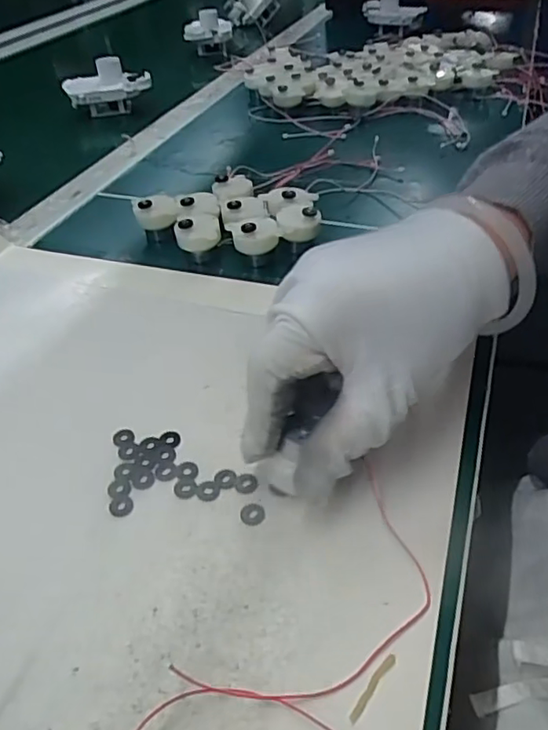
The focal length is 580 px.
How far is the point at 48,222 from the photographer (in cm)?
47.7

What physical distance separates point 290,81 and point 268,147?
0.355 feet

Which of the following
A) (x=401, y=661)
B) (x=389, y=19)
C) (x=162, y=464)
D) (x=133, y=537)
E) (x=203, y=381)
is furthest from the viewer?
(x=389, y=19)

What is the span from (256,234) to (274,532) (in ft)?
0.714

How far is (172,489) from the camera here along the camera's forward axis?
0.273 m

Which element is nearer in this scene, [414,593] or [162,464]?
[414,593]

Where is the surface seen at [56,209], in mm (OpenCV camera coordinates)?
(-185, -133, 494)

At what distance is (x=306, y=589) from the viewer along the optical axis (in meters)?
0.234

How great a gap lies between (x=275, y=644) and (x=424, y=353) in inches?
5.02

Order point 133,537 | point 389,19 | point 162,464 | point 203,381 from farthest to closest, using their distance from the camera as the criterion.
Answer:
point 389,19, point 203,381, point 162,464, point 133,537

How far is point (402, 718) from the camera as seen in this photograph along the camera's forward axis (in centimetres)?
19.9

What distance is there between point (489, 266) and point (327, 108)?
0.433 m

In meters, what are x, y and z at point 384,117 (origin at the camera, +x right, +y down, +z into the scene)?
(0.117, -0.263, 0.615)

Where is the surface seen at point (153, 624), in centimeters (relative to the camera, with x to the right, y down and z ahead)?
(-4.7, 10.1, 22.6)

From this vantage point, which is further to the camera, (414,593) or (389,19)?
(389,19)

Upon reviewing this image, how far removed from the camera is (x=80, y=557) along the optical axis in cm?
24.9

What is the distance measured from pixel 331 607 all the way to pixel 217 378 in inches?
5.76

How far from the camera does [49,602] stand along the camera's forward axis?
23.4 centimetres

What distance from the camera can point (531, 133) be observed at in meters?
0.319

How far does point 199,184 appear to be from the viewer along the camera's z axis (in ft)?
1.746

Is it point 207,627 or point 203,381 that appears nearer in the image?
point 207,627

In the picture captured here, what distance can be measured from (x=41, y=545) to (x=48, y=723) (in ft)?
0.236

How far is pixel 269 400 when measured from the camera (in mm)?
244
